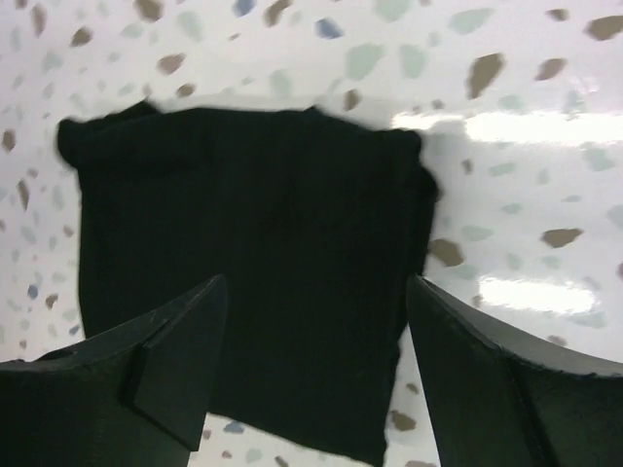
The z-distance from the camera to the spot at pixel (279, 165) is 9 inches.
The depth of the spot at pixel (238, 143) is 10 inches.
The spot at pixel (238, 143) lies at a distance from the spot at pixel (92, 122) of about 5 inches.
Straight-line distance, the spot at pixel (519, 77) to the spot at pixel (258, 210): 7 inches.
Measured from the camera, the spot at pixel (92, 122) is 11 inches away.
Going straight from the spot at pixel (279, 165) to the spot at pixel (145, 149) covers 4 inches.
